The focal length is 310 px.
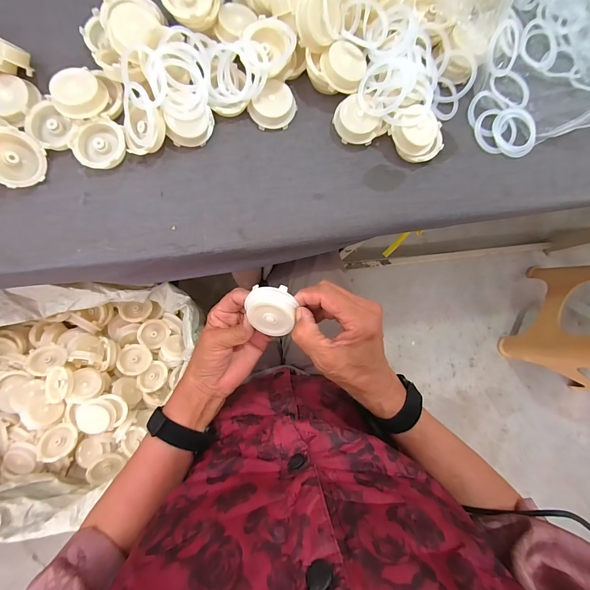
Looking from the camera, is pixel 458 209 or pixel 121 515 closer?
pixel 121 515

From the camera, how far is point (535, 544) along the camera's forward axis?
25.1 centimetres

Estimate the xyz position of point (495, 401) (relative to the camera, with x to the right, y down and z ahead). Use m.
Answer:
(0.717, 0.383, 1.100)

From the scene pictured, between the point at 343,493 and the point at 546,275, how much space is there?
1.227 meters

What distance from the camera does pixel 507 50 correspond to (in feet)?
1.318

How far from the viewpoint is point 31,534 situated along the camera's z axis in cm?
42.6

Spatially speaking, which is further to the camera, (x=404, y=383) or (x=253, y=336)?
(x=253, y=336)

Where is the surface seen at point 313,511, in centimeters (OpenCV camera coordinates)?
(1.2, 14.3, 20.4)

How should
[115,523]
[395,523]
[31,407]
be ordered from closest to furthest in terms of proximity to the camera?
[395,523], [115,523], [31,407]

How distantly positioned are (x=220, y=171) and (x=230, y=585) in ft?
1.227

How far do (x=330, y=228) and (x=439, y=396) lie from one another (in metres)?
0.958

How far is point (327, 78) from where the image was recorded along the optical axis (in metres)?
0.362

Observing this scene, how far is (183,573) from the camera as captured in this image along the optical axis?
18.7 centimetres

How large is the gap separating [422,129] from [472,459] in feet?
1.224

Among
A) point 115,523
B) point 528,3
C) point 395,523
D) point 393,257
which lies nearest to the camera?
point 395,523

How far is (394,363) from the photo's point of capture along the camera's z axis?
109.4cm

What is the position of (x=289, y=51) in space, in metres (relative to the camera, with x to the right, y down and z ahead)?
(-0.006, -0.270, 0.341)

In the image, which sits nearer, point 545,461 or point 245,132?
point 245,132

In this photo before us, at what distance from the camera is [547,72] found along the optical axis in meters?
0.419

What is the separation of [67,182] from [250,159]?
21.6 centimetres

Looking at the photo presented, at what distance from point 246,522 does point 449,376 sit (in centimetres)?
108.6

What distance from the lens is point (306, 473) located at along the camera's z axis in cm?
23.9

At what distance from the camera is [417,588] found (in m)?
0.168
